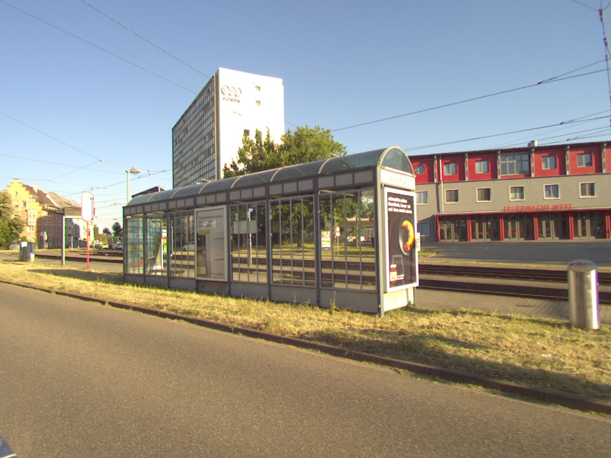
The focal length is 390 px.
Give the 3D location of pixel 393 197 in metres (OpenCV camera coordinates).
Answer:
(1.62, -0.57, 7.37)

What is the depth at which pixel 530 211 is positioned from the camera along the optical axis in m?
51.6

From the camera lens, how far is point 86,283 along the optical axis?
12.5m

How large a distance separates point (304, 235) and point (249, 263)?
181cm

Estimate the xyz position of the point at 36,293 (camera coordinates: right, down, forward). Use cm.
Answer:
(-721, 167, 1026)

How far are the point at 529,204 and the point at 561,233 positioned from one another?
204 inches

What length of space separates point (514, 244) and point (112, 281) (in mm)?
43006

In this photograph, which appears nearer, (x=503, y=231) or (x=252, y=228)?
(x=252, y=228)

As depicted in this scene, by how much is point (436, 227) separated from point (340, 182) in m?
50.3

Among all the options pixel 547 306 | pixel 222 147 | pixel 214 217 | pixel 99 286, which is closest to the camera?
pixel 547 306

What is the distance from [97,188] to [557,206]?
172ft

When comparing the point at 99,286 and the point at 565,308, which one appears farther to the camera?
the point at 99,286

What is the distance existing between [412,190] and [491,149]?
51439 mm

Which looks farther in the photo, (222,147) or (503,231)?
(222,147)

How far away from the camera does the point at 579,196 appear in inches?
2022

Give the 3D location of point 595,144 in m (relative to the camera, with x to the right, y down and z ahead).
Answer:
(36.69, -10.48, 51.61)

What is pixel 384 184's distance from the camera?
23.9 ft

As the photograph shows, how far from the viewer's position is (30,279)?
1368cm

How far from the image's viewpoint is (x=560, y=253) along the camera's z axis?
34.8m

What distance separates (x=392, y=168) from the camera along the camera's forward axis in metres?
7.56

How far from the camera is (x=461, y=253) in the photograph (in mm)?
38726

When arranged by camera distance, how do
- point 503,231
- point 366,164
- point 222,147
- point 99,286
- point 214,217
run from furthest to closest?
point 222,147 > point 503,231 > point 99,286 > point 214,217 > point 366,164

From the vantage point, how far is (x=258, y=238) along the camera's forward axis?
354 inches
